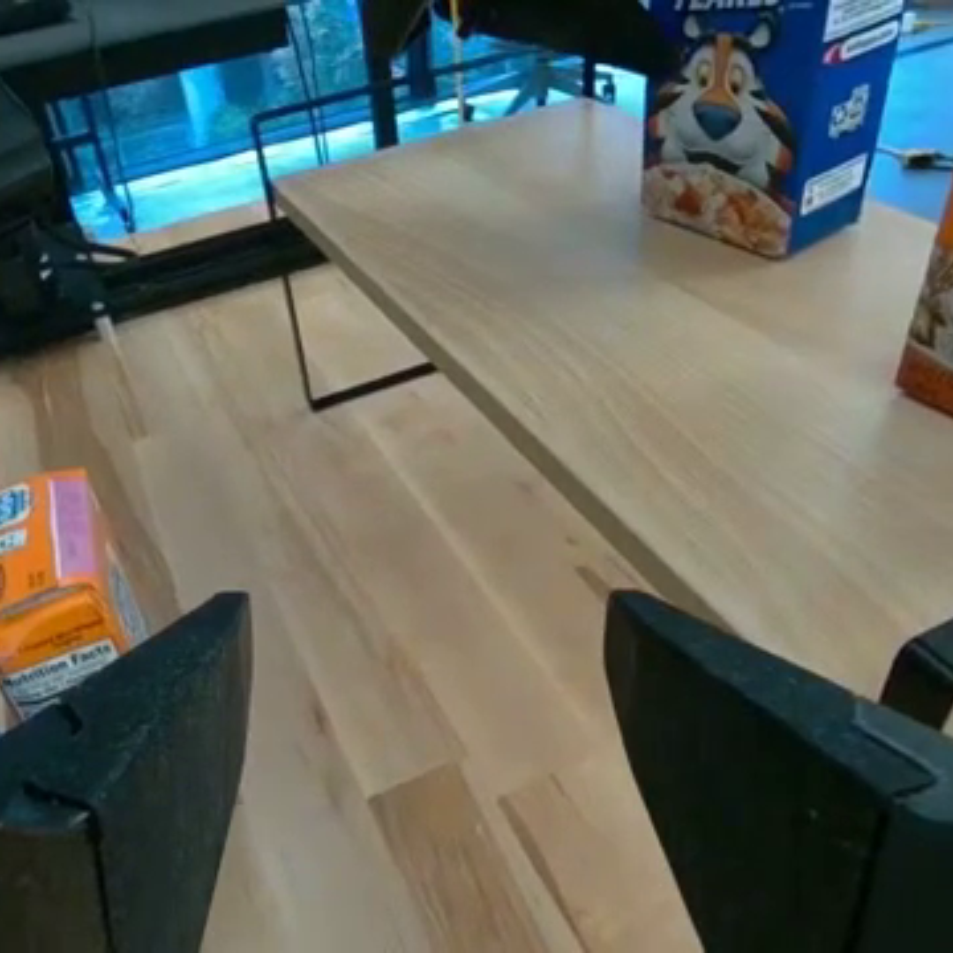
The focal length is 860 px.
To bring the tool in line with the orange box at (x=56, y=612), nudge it left.
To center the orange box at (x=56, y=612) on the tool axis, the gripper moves 0.102 meters to the left and 0.074 meters down.
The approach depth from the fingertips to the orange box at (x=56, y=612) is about 0.132 meters.
